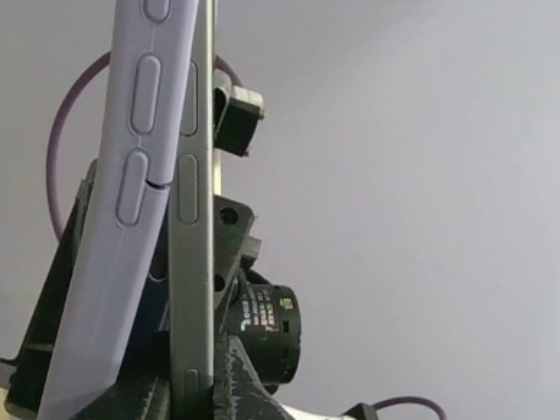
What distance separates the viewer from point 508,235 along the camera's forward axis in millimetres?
859

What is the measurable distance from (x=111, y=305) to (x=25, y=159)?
2.595 ft

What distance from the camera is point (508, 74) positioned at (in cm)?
87.0

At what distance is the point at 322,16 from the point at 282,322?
2.022 feet

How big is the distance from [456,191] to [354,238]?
0.152 meters

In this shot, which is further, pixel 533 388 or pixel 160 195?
pixel 533 388

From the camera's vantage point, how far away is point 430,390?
0.835m

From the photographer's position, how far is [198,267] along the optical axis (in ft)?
0.346

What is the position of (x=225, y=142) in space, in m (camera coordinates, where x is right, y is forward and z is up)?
(-0.024, 0.276, 0.030)

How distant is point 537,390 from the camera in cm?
84.3

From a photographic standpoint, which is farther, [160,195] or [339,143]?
[339,143]

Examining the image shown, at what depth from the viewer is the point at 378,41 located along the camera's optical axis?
2.811 ft

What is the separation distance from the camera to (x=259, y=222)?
0.835 metres

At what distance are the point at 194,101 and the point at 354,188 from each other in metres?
0.753

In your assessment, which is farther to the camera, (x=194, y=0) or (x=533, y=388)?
(x=533, y=388)

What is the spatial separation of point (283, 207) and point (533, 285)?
352 millimetres

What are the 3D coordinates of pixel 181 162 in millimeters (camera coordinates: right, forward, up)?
(-17, 103, 8)

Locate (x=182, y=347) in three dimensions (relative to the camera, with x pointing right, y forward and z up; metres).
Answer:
(-0.017, 0.107, -0.024)

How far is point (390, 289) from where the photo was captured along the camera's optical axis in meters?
0.843

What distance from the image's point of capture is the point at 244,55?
33.24 inches

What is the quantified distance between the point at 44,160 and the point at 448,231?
554 mm
